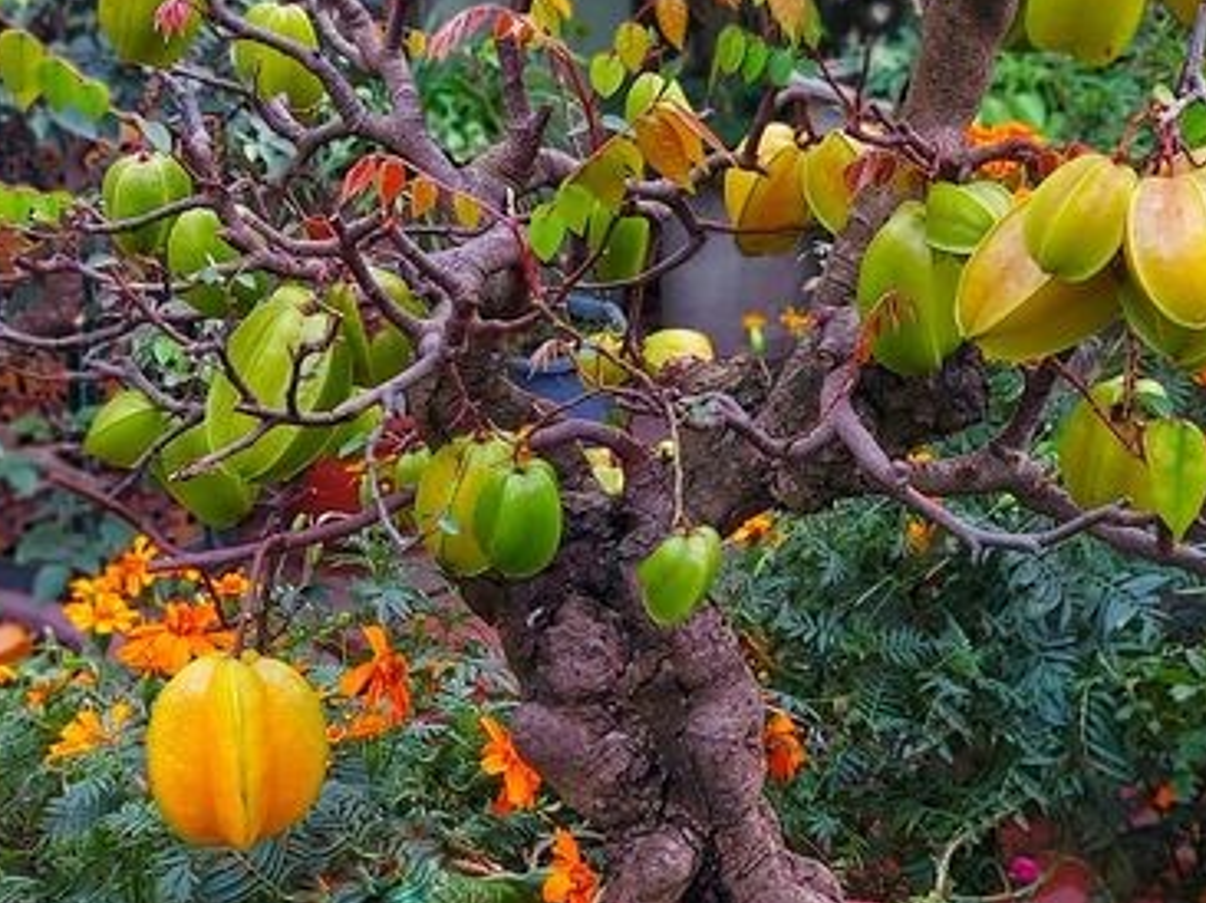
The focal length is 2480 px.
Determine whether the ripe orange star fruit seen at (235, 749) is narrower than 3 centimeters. nope
